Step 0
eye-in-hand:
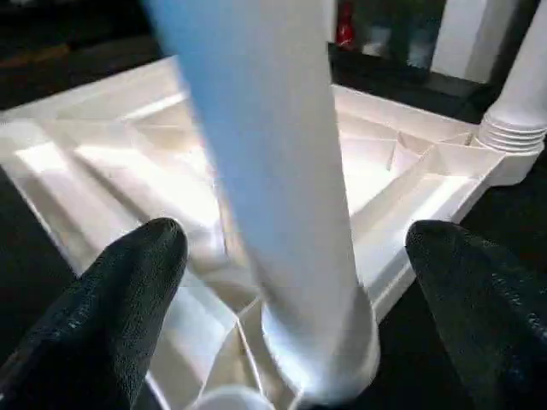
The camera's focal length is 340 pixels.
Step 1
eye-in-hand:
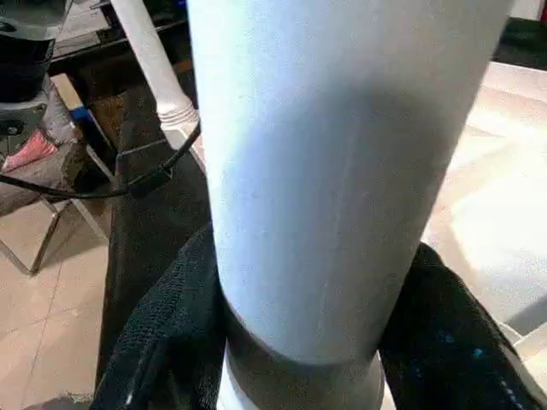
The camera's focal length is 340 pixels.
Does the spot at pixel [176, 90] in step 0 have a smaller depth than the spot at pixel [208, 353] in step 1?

No

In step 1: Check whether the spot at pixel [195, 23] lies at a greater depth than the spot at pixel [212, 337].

No

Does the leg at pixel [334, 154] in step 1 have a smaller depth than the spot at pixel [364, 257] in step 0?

Yes

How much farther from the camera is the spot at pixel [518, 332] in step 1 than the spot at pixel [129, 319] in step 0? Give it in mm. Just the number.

127

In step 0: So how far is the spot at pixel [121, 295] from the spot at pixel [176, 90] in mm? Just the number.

530

